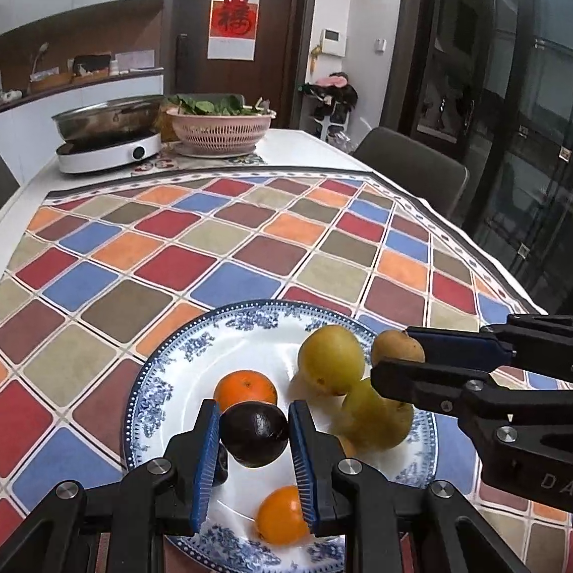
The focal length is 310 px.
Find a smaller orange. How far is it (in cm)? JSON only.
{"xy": [238, 387], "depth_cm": 18.3}
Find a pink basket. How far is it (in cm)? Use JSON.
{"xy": [216, 134], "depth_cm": 52.6}
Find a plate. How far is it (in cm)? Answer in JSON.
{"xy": [261, 336], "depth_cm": 24.9}
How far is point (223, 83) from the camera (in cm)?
164.4
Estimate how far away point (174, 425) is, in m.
0.190
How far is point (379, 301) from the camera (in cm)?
30.4
